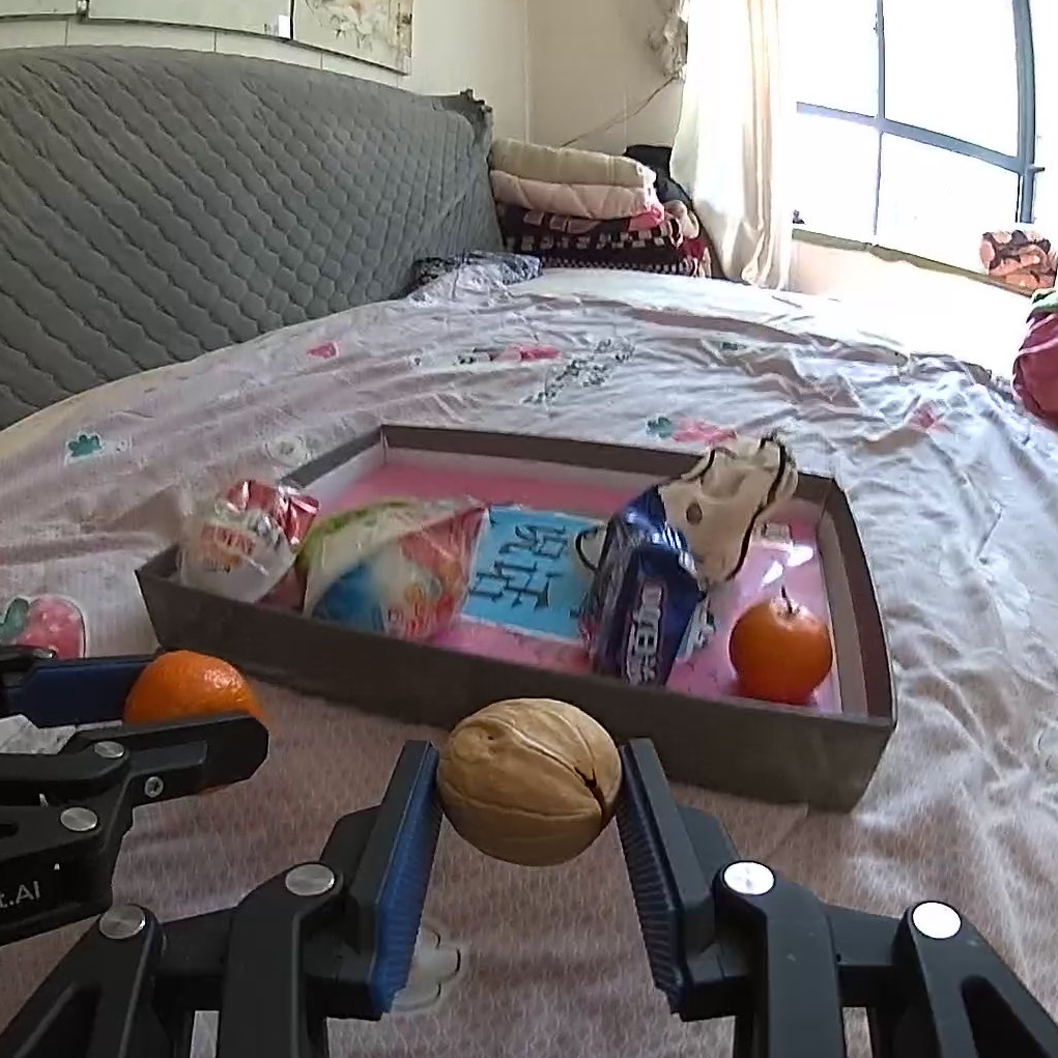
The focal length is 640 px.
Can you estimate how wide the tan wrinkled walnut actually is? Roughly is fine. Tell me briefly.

Approximately 32 mm.

